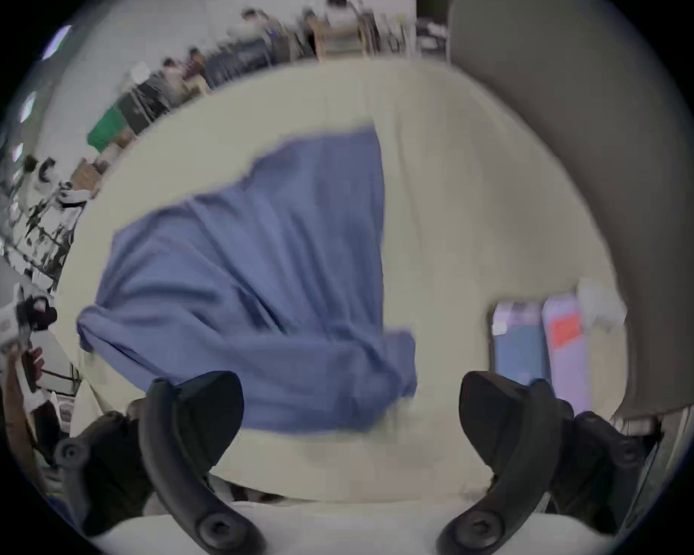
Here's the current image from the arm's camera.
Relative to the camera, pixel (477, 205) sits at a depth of 257 mm.
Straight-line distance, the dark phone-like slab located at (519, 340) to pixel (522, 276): 84 mm.
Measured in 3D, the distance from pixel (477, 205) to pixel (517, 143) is 294 mm.
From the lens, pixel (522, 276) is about 213 mm away.
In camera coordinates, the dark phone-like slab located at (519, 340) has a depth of 182 mm.
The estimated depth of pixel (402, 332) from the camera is 208 mm.
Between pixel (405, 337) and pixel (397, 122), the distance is 402 mm.
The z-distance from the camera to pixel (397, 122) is 348 mm.
